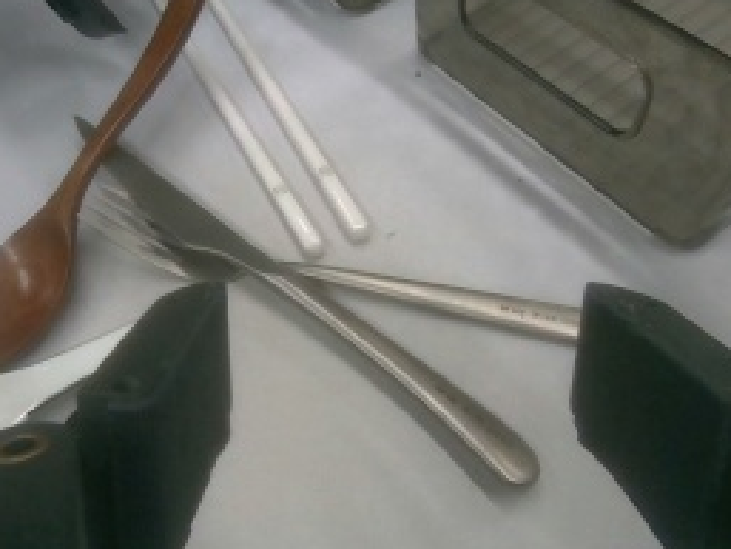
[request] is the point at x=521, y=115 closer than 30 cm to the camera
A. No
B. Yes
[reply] B.
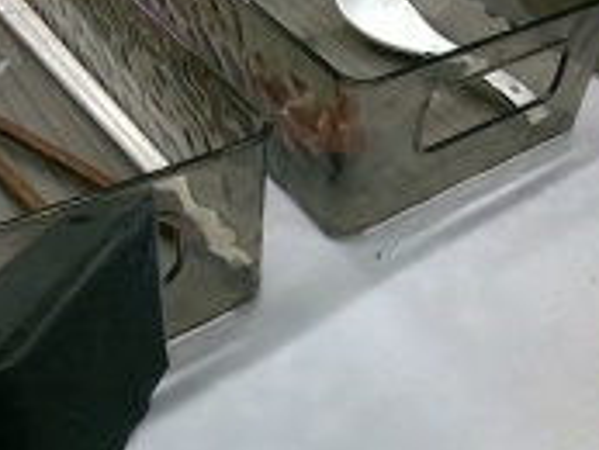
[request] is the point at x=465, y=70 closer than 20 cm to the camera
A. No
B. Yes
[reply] A.
